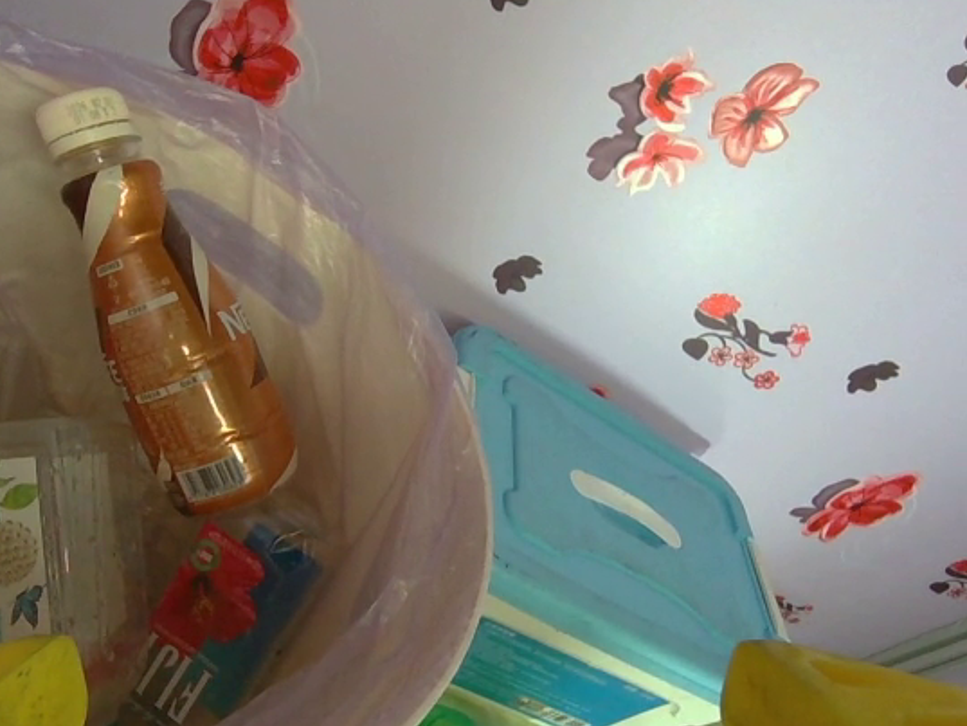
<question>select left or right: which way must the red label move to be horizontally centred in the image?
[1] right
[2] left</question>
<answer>1</answer>
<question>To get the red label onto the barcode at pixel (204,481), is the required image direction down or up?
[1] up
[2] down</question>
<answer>1</answer>
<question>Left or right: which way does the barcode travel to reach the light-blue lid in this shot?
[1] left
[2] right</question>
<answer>2</answer>
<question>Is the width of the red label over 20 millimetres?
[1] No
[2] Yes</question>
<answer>2</answer>
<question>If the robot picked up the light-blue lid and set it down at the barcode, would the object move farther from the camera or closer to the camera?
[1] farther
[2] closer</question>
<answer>2</answer>
